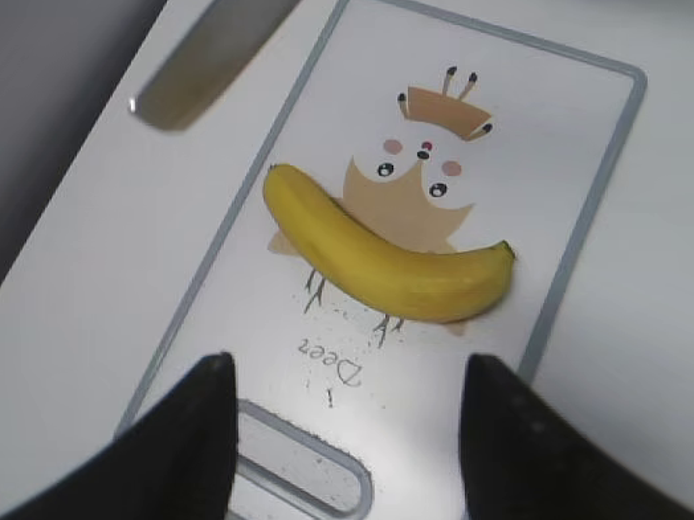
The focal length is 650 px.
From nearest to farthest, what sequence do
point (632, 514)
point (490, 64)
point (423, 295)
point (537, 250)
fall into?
1. point (632, 514)
2. point (423, 295)
3. point (537, 250)
4. point (490, 64)

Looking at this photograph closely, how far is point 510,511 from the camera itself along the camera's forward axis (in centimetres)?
9.4

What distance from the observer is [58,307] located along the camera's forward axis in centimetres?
45.4

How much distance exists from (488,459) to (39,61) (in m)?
0.454

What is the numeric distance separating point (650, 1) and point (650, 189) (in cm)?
12.4

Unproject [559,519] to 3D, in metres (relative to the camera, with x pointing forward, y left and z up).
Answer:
(0.075, -0.024, -0.029)

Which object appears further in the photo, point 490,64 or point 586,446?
point 490,64

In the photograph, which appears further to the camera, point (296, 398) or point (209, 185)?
point (209, 185)

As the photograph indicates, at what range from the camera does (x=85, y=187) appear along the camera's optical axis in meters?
0.468

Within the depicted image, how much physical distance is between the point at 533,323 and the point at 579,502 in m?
0.320

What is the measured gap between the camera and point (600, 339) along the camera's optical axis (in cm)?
38.0

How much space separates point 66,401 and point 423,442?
23.8 centimetres

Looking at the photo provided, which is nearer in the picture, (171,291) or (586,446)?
(586,446)

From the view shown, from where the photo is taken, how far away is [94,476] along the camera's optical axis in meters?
0.079

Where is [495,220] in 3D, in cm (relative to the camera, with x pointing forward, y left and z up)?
(40.0, -9.1, 2.4)

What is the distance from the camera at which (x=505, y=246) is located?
37.0 cm

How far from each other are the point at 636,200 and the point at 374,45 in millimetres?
196

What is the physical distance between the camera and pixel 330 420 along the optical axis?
0.397m

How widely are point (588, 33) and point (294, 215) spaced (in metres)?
0.222

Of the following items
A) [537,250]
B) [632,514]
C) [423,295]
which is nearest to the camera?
[632,514]

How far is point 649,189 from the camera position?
39.1 centimetres

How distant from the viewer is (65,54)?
464 mm

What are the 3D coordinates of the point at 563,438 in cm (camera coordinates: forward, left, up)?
(9.0, -2.9, -2.4)
